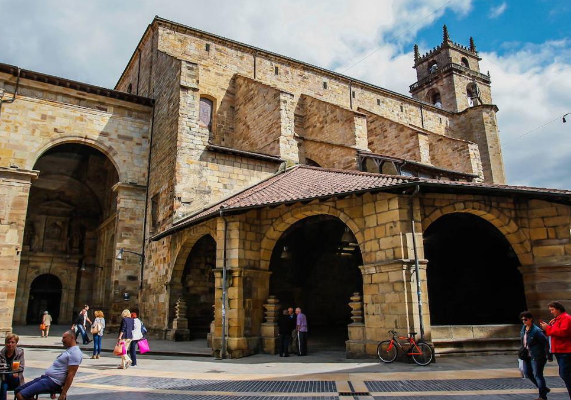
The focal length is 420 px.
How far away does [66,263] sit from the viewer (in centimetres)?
2550

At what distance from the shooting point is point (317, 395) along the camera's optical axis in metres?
5.89

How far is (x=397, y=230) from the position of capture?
9.38 m

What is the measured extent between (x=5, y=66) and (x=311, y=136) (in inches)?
560

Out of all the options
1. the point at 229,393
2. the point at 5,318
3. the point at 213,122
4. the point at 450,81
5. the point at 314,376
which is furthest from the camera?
the point at 450,81

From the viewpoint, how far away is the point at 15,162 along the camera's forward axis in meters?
16.5

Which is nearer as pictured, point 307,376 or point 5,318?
point 307,376

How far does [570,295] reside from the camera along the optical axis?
32.7 ft

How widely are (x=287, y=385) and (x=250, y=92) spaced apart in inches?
673

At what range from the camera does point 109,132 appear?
1877cm

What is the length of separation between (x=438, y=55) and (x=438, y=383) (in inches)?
1634

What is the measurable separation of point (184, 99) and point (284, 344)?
1096 centimetres

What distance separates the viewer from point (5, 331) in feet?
48.6

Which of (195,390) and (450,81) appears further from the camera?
(450,81)

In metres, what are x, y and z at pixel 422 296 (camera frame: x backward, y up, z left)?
(-9.07, -2.09, -2.97)

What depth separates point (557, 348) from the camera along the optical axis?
203 inches

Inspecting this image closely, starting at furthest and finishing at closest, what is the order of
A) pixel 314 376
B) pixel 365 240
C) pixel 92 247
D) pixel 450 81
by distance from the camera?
pixel 450 81, pixel 92 247, pixel 365 240, pixel 314 376

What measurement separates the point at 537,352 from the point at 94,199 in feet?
84.7

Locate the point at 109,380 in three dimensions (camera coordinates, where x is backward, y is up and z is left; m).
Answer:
(-7.61, -3.37, 3.31)

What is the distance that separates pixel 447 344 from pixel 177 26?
19.6 meters

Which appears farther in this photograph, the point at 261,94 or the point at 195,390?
the point at 261,94

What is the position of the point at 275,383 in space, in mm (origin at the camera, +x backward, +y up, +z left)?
(-6841, -3050, 164)

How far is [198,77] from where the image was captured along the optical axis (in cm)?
1779
